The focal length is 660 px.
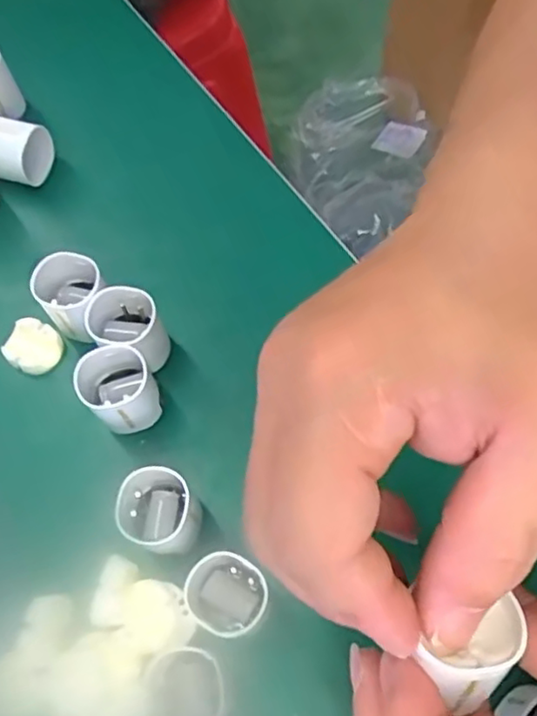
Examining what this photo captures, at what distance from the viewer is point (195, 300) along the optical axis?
1.081 feet

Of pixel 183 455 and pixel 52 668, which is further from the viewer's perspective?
pixel 183 455

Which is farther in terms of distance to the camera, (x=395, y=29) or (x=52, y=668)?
(x=395, y=29)

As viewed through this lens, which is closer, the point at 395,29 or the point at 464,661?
the point at 464,661

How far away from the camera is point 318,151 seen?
1.13 meters

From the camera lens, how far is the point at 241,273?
33.5 centimetres

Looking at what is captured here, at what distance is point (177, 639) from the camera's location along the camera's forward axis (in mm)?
256

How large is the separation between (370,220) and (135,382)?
85.3 cm

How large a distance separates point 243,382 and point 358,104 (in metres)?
0.89

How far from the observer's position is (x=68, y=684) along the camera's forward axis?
0.25 m

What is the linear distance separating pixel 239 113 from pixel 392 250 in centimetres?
81.4

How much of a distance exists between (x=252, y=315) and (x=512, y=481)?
0.635 ft

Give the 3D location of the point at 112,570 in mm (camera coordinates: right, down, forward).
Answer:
(-64, 87, 266)

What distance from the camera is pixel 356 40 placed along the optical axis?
1.50 metres

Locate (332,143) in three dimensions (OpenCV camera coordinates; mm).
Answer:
(106, -355, 1118)

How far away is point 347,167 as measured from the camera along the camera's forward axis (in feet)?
3.63

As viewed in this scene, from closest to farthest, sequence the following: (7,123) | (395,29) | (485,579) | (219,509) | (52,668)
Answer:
1. (485,579)
2. (52,668)
3. (219,509)
4. (7,123)
5. (395,29)

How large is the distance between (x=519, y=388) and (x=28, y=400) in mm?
240

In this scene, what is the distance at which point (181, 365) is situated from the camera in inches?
12.38

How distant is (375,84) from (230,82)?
11.84 inches

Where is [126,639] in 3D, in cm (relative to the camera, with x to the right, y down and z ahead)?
(-5.6, 11.1, 25.5)

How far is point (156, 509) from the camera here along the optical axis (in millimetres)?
266

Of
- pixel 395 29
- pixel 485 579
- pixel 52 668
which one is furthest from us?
pixel 395 29
